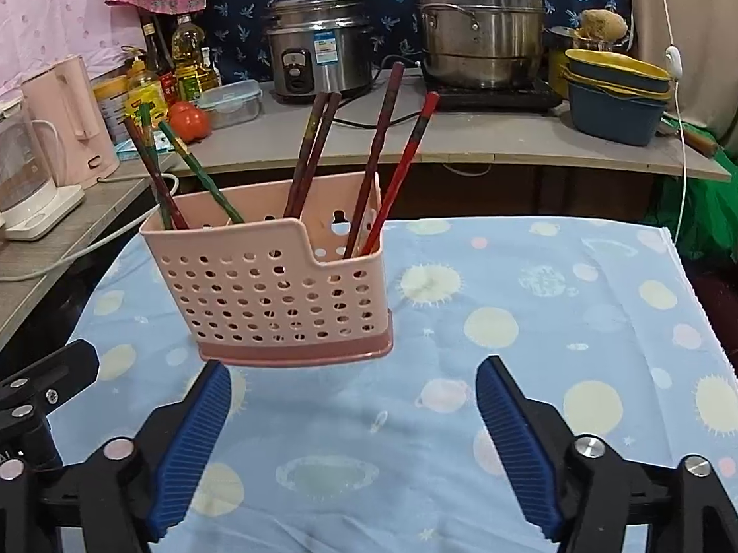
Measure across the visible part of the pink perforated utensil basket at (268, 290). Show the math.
True size ≈ 15.8 cm
Edges: (254, 185), (277, 366)
Size in pixels = √((277 − 254)² + (366 − 185)²) = 182 px
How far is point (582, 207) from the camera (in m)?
0.74
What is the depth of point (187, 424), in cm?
8.1
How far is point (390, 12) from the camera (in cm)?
98.9
